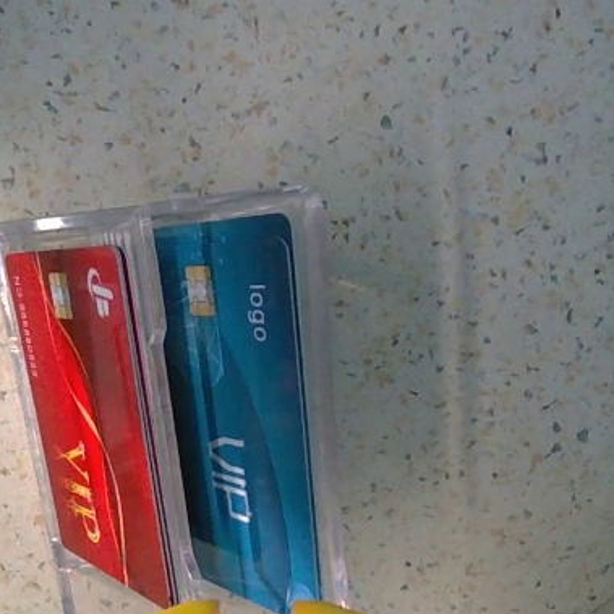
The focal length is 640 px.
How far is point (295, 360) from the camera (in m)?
0.125
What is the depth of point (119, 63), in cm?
16.4
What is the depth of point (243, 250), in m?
0.126
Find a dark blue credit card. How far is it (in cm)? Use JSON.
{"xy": [229, 271], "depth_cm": 13.0}
